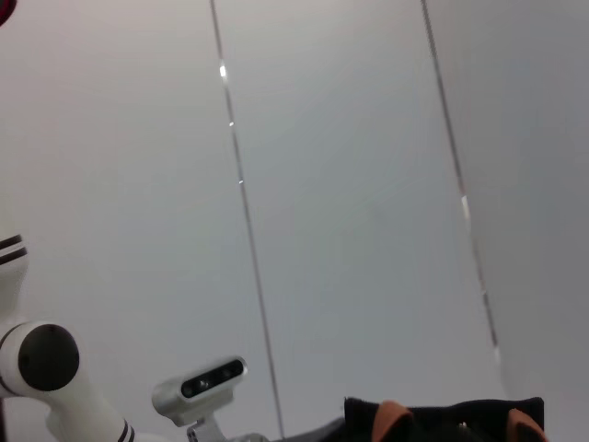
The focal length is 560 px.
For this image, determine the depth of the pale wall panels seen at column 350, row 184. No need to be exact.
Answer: roughly 0.97 m
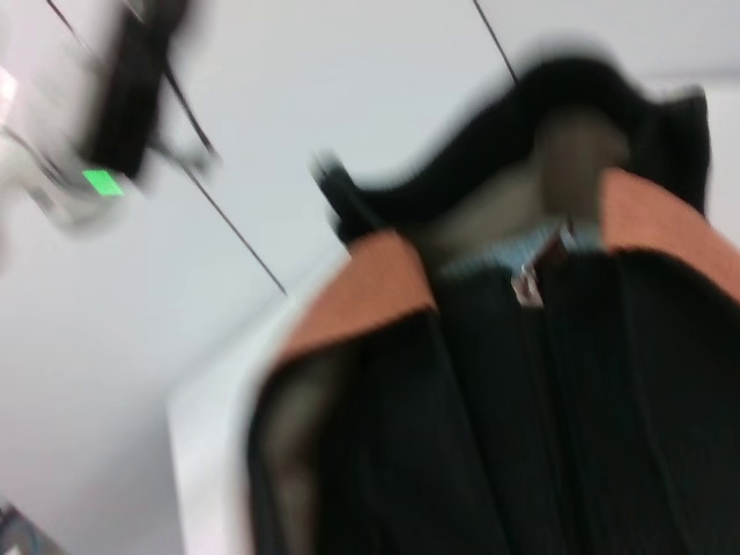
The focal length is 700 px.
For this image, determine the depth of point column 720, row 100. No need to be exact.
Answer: roughly 0.61 m
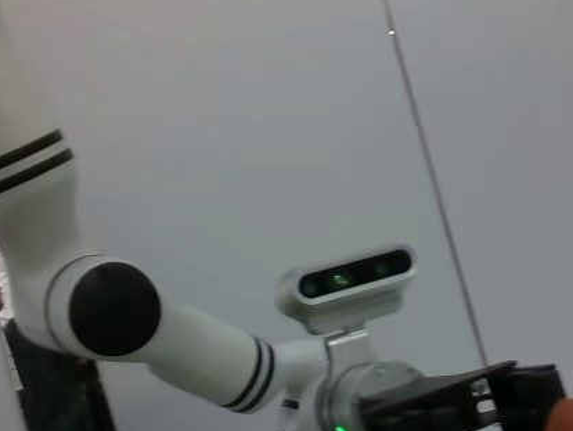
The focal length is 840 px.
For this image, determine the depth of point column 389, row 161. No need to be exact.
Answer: roughly 0.88 m
